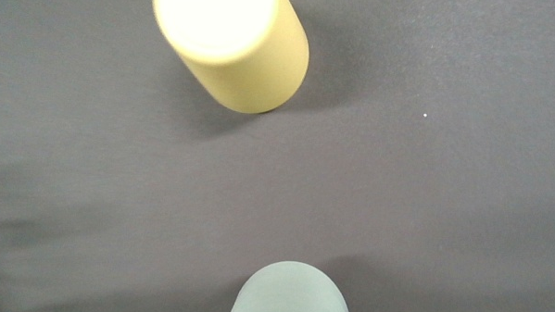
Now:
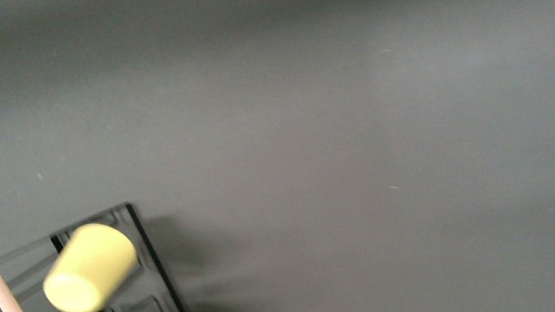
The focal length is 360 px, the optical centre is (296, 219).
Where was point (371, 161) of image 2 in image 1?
[382, 61]
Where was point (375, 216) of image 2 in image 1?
[389, 174]
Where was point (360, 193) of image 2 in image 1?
[360, 127]
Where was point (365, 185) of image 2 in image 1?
[370, 110]
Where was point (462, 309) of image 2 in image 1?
out of view
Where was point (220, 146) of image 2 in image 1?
[89, 22]
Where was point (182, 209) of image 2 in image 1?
[13, 148]
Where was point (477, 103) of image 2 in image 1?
out of view
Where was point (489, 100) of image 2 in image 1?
out of view
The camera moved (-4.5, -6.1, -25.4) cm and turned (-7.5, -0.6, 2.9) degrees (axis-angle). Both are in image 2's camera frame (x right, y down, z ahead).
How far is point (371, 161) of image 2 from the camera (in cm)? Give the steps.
Same point in image 1: (382, 61)
Lens distortion: small
Without the rotation = (382, 61) rotated by (7.5, 0.6, -2.9) degrees = (382, -4)
Shift in y = -4 − 161 = -165 px
Pixels from centre = -4 − 219 = -223 px
Depth = (focal length × move down − pixels from centre × move ahead) / shift = (360 × (-6.1) − (-223) × (-25.4)) / (-165) = (-2196 − 5664.2) / (-165) = -7860.2 / (-165) = 47.6 cm
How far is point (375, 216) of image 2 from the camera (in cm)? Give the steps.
Same point in image 1: (389, 174)
Lens distortion: small
Without the rotation = (389, 174) rotated by (7.5, 0.6, -2.9) degrees = (392, 120)
Shift in y = 120 − 216 = -96 px
Pixels from centre = 120 − 219 = -99 px
Depth = (focal length × move down − pixels from centre × move ahead) / shift = (360 × (-6.1) − (-99) × (-25.4)) / (-96) = (-2196 − 2514.6) / (-96) = -4710.6 / (-96) = 49.1 cm
